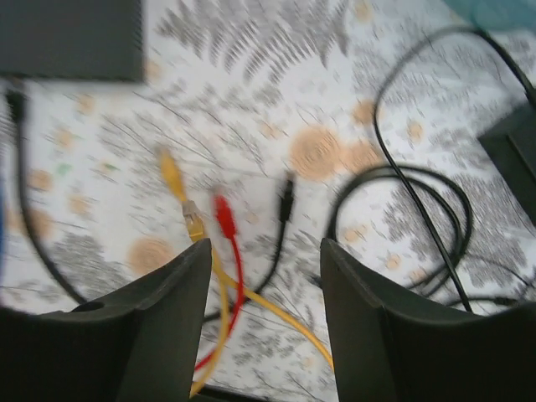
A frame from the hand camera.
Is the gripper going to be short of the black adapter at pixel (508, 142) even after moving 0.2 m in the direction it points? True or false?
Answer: false
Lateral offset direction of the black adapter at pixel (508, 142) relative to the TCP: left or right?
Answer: right
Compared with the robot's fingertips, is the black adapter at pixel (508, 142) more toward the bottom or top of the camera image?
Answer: top
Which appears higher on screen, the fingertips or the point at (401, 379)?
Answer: the fingertips
